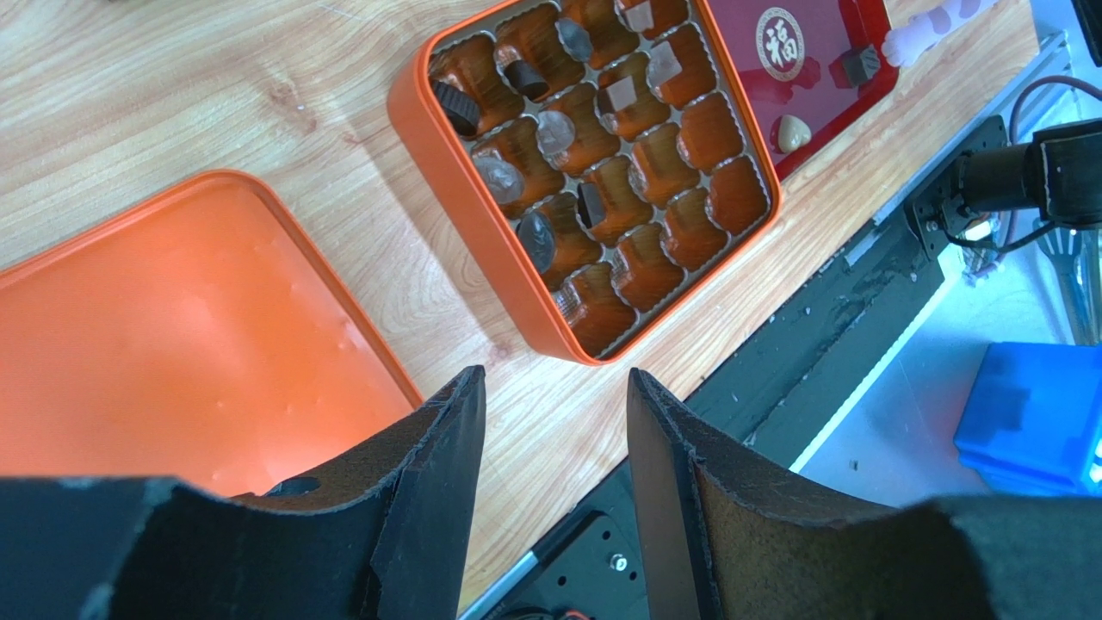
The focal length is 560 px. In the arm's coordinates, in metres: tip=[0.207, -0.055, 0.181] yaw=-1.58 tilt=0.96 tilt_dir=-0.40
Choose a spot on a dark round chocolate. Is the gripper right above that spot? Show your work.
Dark round chocolate: pixel (534, 229)
Spot straight below the gripper: (402, 343)
Offset right in the picture ≈ 0.063 m
Offset up in the picture ≈ 0.063 m
Picture right, in the arm's axes = (cos(yaw), sin(yaw)) = (cos(-1.58), sin(-1.58)) = (-0.009, -1.000)
Picture up, in the arm's axes = (-sin(yaw), cos(yaw)) = (1.000, -0.009)
Move = offset right · picture right + offset up · picture up = 0.063 · (-0.009, -1.000) + 0.063 · (1.000, -0.009) = (0.062, -0.064) m
Goal = tip + move = (0.207, -0.055) + (0.062, -0.064) = (0.269, -0.119) m
Distance to move = √(0.062² + (-0.064)²) = 0.089 m
Lined up (within 0.02 m)? 0.089 ≥ 0.02, so no
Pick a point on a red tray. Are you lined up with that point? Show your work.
Red tray: pixel (801, 89)
Spot straight below the gripper: (402, 343)
Offset right in the picture ≈ 0.316 m
Offset up in the picture ≈ 0.198 m
Picture right, in the arm's axes = (cos(yaw), sin(yaw)) = (cos(-1.58), sin(-1.58)) = (-0.009, -1.000)
Picture up, in the arm's axes = (-sin(yaw), cos(yaw)) = (1.000, -0.009)
Move = offset right · picture right + offset up · picture up = 0.316 · (-0.009, -1.000) + 0.198 · (1.000, -0.009) = (0.195, -0.318) m
Goal = tip + move = (0.207, -0.055) + (0.195, -0.318) = (0.402, -0.373) m
Distance to move = √(0.195² + (-0.318)²) = 0.373 m
Lined up (within 0.02 m)? 0.373 ≥ 0.02, so no
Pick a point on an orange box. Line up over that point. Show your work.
Orange box: pixel (667, 153)
Spot straight below the gripper: (402, 343)
Offset right in the picture ≈ 0.152 m
Offset up in the picture ≈ 0.115 m
Picture right, in the arm's axes = (cos(yaw), sin(yaw)) = (cos(-1.58), sin(-1.58)) = (-0.009, -1.000)
Picture up, in the arm's axes = (-sin(yaw), cos(yaw)) = (1.000, -0.009)
Move = offset right · picture right + offset up · picture up = 0.152 · (-0.009, -1.000) + 0.115 · (1.000, -0.009) = (0.114, -0.153) m
Goal = tip + move = (0.207, -0.055) + (0.114, -0.153) = (0.321, -0.208) m
Distance to move = √(0.114² + (-0.153)²) = 0.191 m
Lined up already (within 0.02 m)? 0.191 ≥ 0.02, so no
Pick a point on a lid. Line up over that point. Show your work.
Lid: pixel (201, 368)
Spot straight below the gripper: (402, 343)
Offset right in the picture ≈ -0.094 m
Offset up in the picture ≈ -0.009 m
Picture right, in the arm's axes = (cos(yaw), sin(yaw)) = (cos(-1.58), sin(-1.58)) = (-0.009, -1.000)
Picture up, in the arm's axes = (-sin(yaw), cos(yaw)) = (1.000, -0.009)
Move = offset right · picture right + offset up · picture up = -0.094 · (-0.009, -1.000) + (-0.009) · (1.000, -0.009) = (-0.008, 0.094) m
Goal = tip + move = (0.207, -0.055) + (-0.008, 0.094) = (0.199, 0.039) m
Distance to move = √((-0.008)² + 0.094²) = 0.094 m
Lined up already (within 0.02 m)? 0.094 ≥ 0.02, so no
